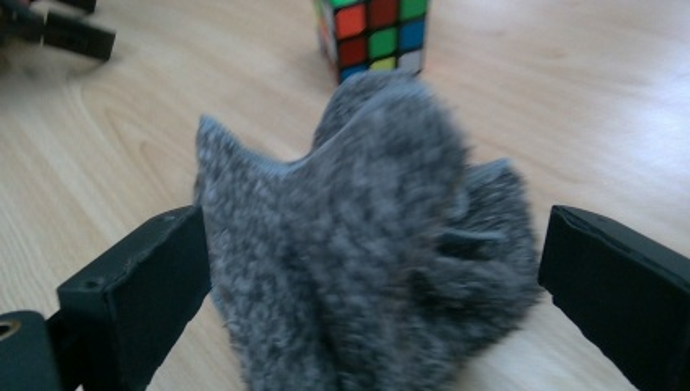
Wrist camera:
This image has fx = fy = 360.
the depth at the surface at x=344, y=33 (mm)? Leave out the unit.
194

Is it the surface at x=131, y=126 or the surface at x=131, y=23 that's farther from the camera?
surface at x=131, y=23

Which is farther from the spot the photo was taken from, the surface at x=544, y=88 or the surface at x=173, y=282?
surface at x=544, y=88

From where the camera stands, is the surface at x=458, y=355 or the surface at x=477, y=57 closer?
surface at x=458, y=355

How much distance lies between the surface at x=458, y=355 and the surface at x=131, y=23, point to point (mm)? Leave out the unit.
356

